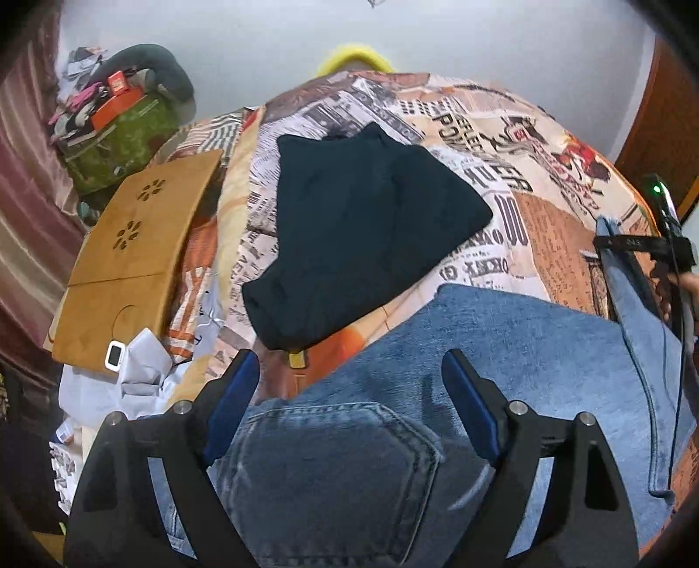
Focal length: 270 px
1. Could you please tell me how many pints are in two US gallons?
There are 16 US pints in two US gallons.
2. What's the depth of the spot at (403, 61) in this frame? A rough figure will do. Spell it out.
Nine hundred ninety-three millimetres
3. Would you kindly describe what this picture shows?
A wrist-camera view shows two black gripper fingers above blue denim and a piece of dark fabric on a bed with a newspaper-style print cover, with a tan board and a pile of assorted items to the left and part of a hand holding a device at the right.
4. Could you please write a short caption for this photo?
A gripper hovers over denim and dark fabric laid out on a printed bedspread.
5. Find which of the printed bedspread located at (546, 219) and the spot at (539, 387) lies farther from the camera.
The printed bedspread located at (546, 219)
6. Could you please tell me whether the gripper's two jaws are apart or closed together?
The gripper's two jaws are apart.
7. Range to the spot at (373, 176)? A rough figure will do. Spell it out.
Three hundred nine millimetres
